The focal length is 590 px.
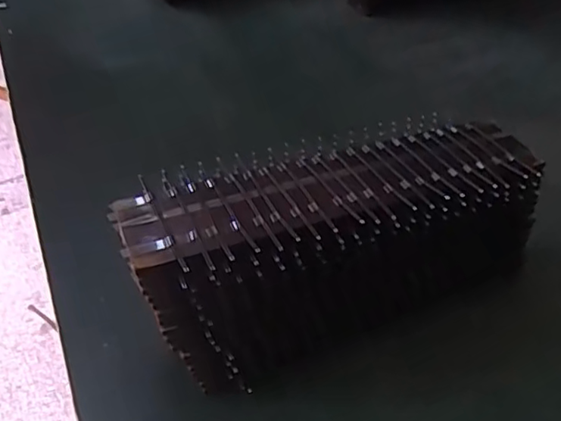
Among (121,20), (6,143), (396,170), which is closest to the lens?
(396,170)

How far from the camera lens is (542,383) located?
1.177 ft

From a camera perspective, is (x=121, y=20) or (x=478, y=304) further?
(x=121, y=20)

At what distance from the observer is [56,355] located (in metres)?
1.31

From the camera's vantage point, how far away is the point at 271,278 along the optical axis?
1.073 ft

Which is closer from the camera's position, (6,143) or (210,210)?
(210,210)

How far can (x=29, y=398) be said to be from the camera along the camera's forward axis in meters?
1.22

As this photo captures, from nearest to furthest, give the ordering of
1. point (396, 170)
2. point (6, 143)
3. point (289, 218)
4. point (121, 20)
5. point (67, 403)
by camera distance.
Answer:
point (289, 218), point (396, 170), point (121, 20), point (67, 403), point (6, 143)

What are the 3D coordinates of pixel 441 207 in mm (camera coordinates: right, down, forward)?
(97, -2, 347)

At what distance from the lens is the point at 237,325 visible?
0.34 metres

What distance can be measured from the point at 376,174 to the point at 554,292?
166 millimetres

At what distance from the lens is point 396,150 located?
39.5 cm

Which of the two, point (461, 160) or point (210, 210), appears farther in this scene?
point (461, 160)

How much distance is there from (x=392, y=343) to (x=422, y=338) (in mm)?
20

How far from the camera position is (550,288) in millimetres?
413

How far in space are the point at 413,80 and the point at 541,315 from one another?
0.45 m

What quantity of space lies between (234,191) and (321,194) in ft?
0.17

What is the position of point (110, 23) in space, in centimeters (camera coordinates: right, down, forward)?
(-26.8, -29.6, 96.7)

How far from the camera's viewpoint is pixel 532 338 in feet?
1.25

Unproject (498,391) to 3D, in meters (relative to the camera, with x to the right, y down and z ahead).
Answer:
(0.138, 0.114, 0.357)

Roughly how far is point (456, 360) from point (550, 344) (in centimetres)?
6.7

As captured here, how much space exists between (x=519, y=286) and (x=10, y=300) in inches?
52.76

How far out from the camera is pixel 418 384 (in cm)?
36.9
